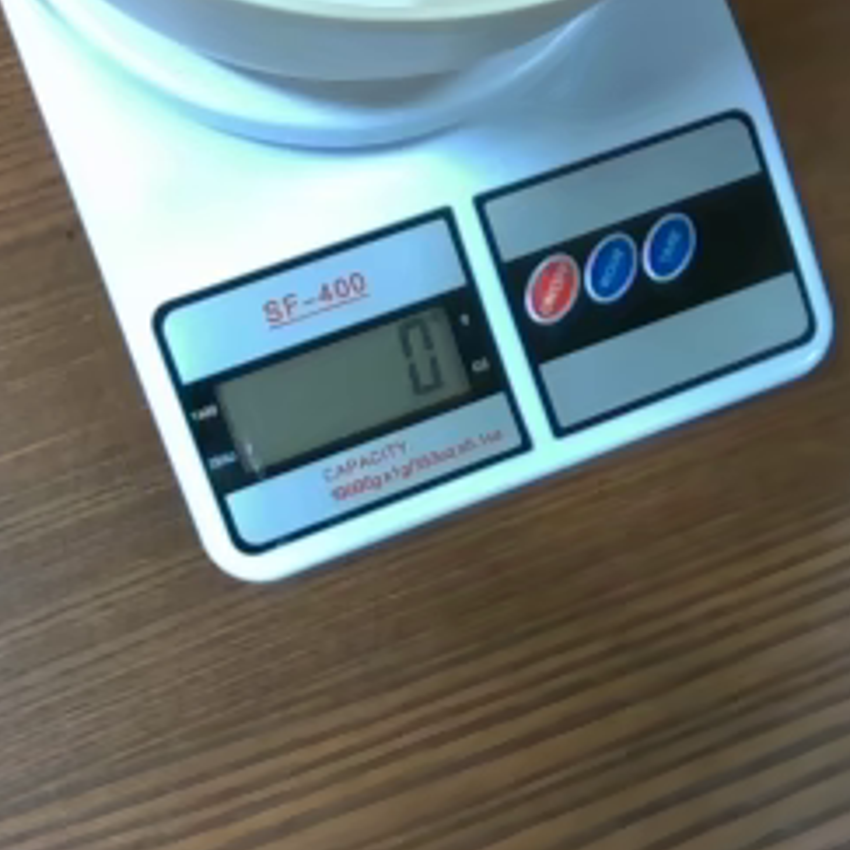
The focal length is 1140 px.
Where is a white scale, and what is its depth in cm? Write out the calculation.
Position in the image: (466, 274)
Endpoints: (92, 240), (726, 8)
Apparent span = √((726 − 92)² + (240 − 8)²) = 675 px
Actual span ≈ 14.9 cm
Depth = focal length × actual span ÷ apparent span = 1140 × 14.9 ÷ 675 = 25.2 cm
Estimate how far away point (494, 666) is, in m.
0.260
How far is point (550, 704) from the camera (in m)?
0.262
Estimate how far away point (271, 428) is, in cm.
23.8
